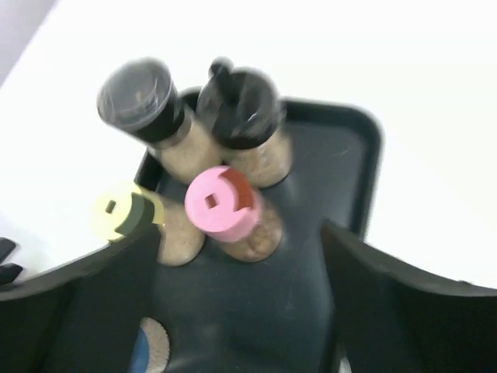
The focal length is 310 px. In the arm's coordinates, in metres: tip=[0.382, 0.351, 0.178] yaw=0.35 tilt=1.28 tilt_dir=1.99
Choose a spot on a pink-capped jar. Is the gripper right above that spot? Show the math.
Pink-capped jar: at (223, 205)
Spot straight below the gripper: (283, 272)
Gap right in the image ~ -0.023 m
Gap up in the image ~ 0.031 m
Image right, in the arm's axes = (cos(yaw), sin(yaw)) = (cos(0.35), sin(0.35)) = (0.939, 0.343)
Image up, in the arm's axes = (-sin(yaw), cos(yaw)) = (-0.343, 0.939)
Move = gap right * image right + gap up * image up = -0.023 * (0.939, 0.343) + 0.031 * (-0.343, 0.939) = (-0.032, 0.021) m
New position = tip + move = (0.382, 0.351) + (-0.032, 0.021) = (0.350, 0.372) m
Length of the move = sqrt((-0.032)**2 + 0.021**2) = 0.038 m
Lined up (within 0.02 m)? 0.038 >= 0.02, so no
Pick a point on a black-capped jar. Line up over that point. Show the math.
Black-capped jar: at (242, 112)
Spot straight below the gripper: (283, 272)
Gap right in the image ~ -0.008 m
Gap up in the image ~ 0.099 m
Image right, in the arm's axes = (cos(yaw), sin(yaw)) = (cos(0.35), sin(0.35)) = (0.939, 0.343)
Image up, in the arm's axes = (-sin(yaw), cos(yaw)) = (-0.343, 0.939)
Move = gap right * image right + gap up * image up = -0.008 * (0.939, 0.343) + 0.099 * (-0.343, 0.939) = (-0.041, 0.090) m
New position = tip + move = (0.382, 0.351) + (-0.041, 0.090) = (0.341, 0.441) m
Length of the move = sqrt((-0.041)**2 + 0.090**2) = 0.099 m
Lined up already (within 0.02 m)? 0.099 >= 0.02, so no
